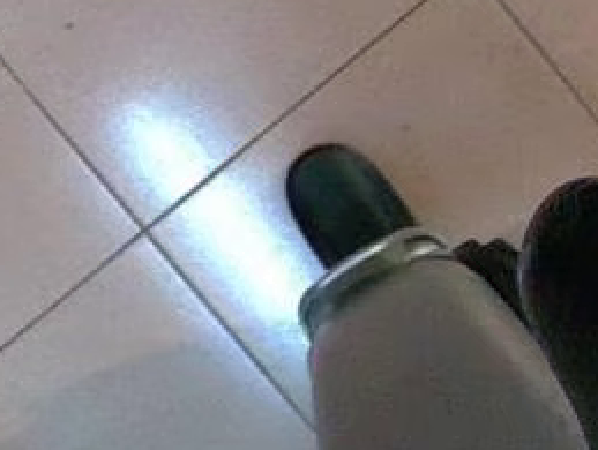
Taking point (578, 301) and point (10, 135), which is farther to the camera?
point (10, 135)

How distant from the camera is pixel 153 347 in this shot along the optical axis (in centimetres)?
68.3

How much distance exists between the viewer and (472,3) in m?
0.646

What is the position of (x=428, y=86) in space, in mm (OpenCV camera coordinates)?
(88, -97, 657)

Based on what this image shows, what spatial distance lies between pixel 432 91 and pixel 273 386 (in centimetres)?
24.2

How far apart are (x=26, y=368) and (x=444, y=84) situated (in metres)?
0.369

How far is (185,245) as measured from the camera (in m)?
0.672

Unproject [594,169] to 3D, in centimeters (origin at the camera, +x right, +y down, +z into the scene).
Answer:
(20.1, -3.9, 66.8)

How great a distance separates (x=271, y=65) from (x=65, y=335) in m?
0.250

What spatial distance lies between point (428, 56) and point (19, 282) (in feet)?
1.103

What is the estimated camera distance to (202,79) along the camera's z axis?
645 millimetres

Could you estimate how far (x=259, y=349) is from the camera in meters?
0.688

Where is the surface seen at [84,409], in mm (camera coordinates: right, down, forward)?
(-163, 139, 693)

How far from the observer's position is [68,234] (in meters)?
0.666

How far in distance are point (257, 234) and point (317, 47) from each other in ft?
0.456

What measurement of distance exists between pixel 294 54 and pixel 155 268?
0.183 meters

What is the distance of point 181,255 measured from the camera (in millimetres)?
673

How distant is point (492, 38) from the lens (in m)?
0.650

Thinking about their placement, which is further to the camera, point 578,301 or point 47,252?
point 47,252

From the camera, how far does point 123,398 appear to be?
691 mm
